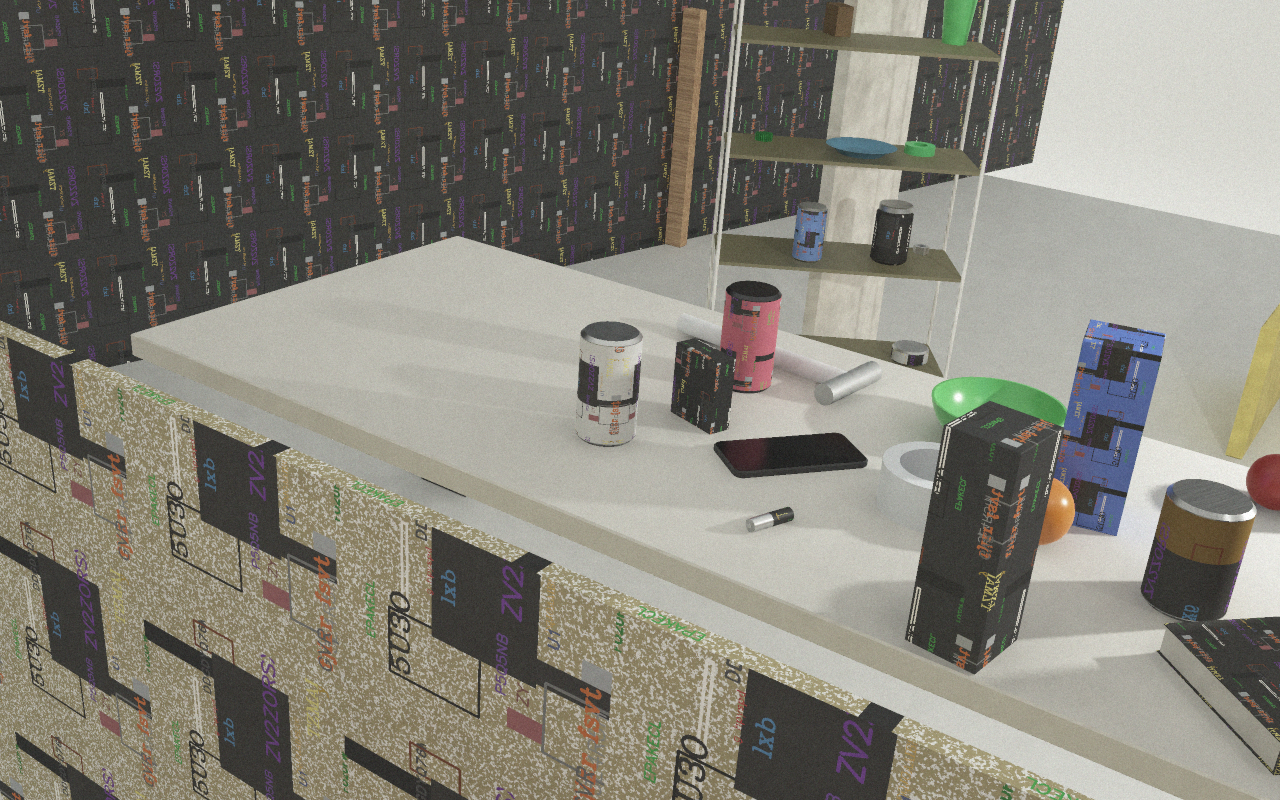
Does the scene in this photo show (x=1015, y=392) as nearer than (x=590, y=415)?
No

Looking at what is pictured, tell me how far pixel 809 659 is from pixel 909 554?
1131 mm

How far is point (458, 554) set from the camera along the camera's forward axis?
3.238ft

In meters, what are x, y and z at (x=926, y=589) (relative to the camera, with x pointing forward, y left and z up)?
(1.057, -0.235, -0.155)

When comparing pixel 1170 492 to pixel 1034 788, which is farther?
pixel 1170 492

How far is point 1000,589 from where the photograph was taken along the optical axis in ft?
3.37

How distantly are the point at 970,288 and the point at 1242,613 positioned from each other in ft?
10.65

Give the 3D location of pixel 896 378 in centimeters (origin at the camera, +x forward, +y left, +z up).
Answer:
(161.6, -32.1, 2.7)

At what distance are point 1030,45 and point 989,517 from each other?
5255 millimetres

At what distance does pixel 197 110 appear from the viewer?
125.07 inches

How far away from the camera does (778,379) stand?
158.6cm

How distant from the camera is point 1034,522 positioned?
40.72 inches

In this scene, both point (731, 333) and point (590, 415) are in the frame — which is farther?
point (731, 333)

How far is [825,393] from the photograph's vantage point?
151.7 cm

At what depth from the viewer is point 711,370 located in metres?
1.40

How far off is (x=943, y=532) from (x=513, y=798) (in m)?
0.41

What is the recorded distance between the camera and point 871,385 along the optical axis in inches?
62.58
